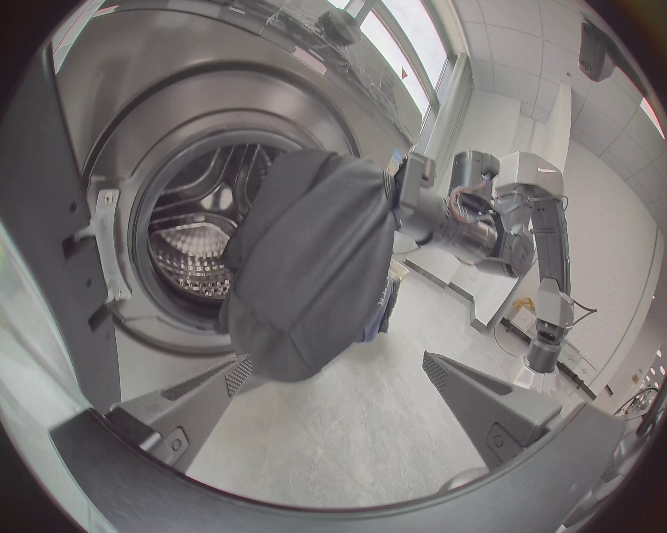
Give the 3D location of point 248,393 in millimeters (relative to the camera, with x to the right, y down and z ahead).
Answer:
(-248, 374, 428)

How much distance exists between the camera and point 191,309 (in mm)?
236

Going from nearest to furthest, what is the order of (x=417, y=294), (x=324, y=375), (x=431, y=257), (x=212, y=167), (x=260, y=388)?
(x=212, y=167) < (x=260, y=388) < (x=324, y=375) < (x=417, y=294) < (x=431, y=257)

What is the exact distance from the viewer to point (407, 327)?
3.503 ft

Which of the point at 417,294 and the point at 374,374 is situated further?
the point at 417,294

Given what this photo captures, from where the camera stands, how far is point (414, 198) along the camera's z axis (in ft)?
0.445

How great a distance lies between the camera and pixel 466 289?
6.979ft

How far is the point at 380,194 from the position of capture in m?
0.136

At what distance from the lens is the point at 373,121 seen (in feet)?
0.801

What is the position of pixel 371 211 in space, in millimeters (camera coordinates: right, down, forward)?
(29, -42, 133)

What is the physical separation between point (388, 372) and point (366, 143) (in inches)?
32.10

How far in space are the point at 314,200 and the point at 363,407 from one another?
2.184ft

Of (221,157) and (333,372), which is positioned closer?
(221,157)

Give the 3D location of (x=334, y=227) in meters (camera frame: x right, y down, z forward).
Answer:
(0.001, -0.028, 0.130)

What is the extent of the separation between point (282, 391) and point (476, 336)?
1.660 m

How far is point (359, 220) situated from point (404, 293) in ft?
5.245

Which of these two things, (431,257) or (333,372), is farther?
(431,257)

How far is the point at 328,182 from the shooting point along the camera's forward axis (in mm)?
128

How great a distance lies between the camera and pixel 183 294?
0.247 meters

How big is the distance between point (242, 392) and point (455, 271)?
8.000 ft

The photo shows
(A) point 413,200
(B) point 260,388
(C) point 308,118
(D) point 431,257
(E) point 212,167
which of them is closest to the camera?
(A) point 413,200

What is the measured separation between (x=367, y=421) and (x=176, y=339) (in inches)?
23.14

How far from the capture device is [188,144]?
0.124 metres
